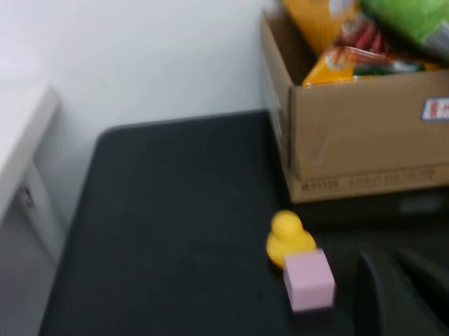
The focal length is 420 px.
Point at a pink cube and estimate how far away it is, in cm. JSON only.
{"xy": [307, 274], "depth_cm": 37.2}
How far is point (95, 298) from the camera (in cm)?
40.5
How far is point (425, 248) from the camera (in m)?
0.425
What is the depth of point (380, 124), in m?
0.427
